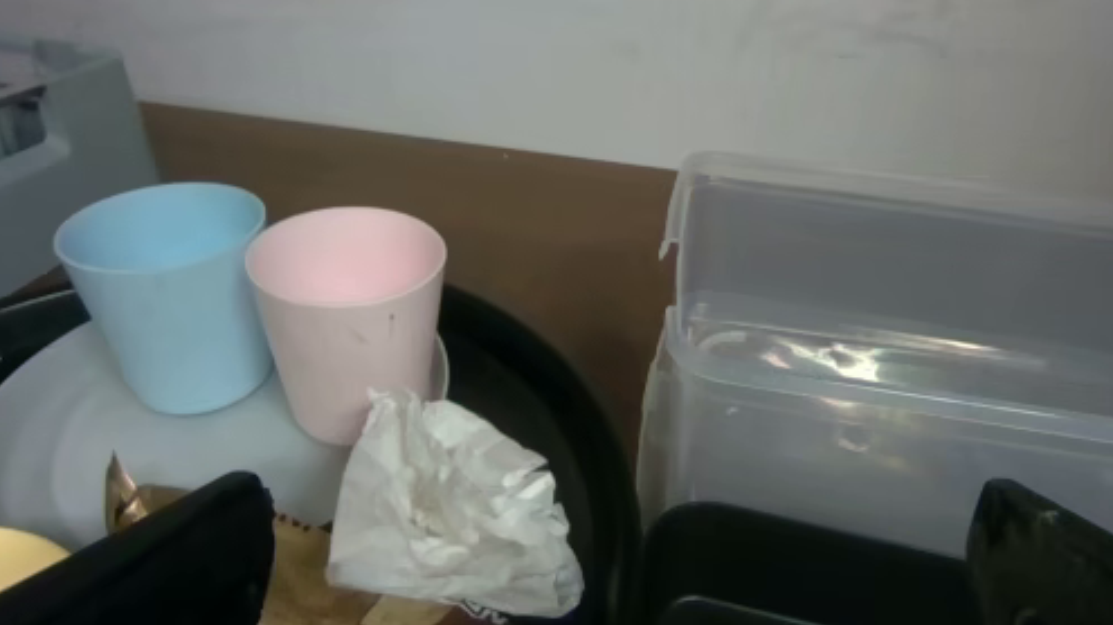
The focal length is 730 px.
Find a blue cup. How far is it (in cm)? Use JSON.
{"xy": [151, 246], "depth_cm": 32.8}
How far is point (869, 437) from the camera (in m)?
0.235
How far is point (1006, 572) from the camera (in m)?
0.086
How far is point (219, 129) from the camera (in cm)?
63.1
